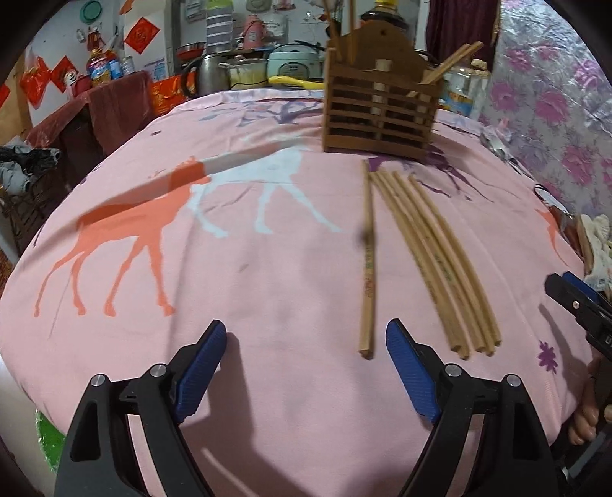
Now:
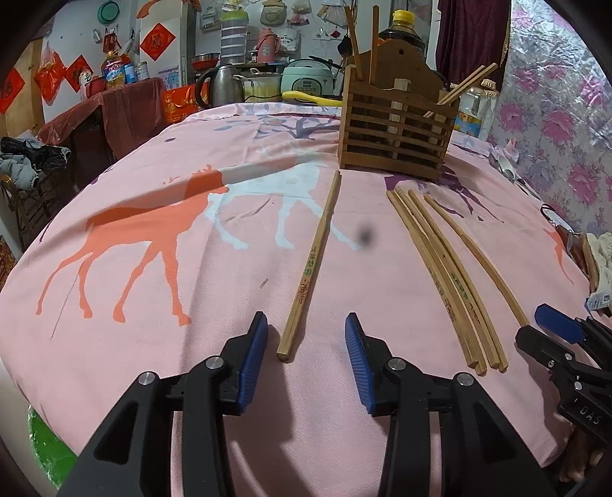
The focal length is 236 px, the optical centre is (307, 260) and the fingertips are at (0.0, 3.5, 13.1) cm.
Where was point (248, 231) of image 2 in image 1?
[229, 219]
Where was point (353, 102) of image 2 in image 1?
[334, 85]
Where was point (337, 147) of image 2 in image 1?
[321, 131]
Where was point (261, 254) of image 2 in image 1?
[241, 241]
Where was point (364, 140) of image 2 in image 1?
[347, 123]
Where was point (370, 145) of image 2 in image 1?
[353, 127]
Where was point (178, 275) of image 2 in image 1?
[163, 267]
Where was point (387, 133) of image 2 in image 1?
[370, 114]
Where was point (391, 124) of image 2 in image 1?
[374, 105]
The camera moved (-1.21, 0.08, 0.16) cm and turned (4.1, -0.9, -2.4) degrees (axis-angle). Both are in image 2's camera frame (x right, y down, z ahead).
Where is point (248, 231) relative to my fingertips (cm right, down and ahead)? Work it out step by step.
Same point in image 1: (229, 219)
Lens distortion: too large to triangulate
Estimated depth: about 18.0 cm
Right of the camera = (x - centre x) * depth / focal length = (248 - 307) * 18.0 / 236 = -4.5 cm
Down from the camera = (y - centre y) * depth / focal length = (231 - 260) * 18.0 / 236 = -2.2 cm
Offset = (right, down, depth) - fingertips = (-4.5, -2.2, 18.0) - (0.0, 3.5, 13.1) = (-4.5, -5.7, 4.9) cm
Would the fingertips close on that exact spot? no
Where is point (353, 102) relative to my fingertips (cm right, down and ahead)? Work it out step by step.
Same point in image 1: (334, 85)
Lens distortion: too large to triangulate
Estimated depth: about 22.5 cm
Right of the camera: about 5.3 cm
Down from the camera: about -18.3 cm
Offset = (right, down, depth) - fingertips = (5.3, -18.3, 22.5) - (0.0, 3.5, 13.1) = (5.3, -21.8, 9.4) cm
Would the fingertips close on that exact spot? no
